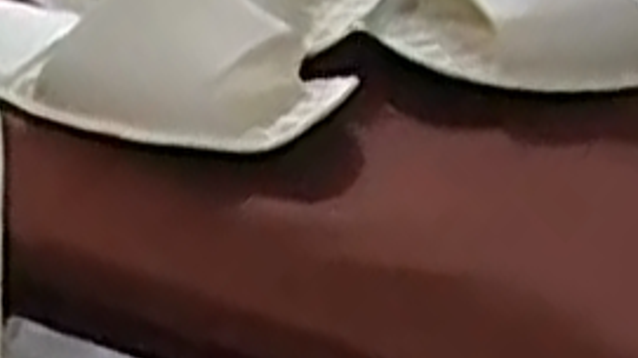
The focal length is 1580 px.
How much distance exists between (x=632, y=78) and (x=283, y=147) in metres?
0.202

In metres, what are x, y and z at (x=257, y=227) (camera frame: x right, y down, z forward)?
(-0.026, 0.020, 0.666)

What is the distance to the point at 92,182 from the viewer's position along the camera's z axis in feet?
2.263

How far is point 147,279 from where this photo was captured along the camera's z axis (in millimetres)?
672

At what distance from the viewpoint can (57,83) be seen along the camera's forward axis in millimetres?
704

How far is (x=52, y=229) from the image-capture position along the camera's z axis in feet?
2.250

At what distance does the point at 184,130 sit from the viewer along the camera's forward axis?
0.685 meters

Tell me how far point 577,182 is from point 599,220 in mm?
19

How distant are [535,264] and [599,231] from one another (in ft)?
0.114

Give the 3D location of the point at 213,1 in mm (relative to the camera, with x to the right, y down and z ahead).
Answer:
(-48, -80, 720)

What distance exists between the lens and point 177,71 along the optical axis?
698mm

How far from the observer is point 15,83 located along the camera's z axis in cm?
71.5

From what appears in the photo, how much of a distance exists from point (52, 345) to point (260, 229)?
0.343 feet

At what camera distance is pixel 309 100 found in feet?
2.346

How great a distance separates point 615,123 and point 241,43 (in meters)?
0.194

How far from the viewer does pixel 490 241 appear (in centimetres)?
67.5

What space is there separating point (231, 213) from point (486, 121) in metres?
0.144

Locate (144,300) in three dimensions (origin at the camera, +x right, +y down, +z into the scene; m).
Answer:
(-0.074, 0.052, 0.671)
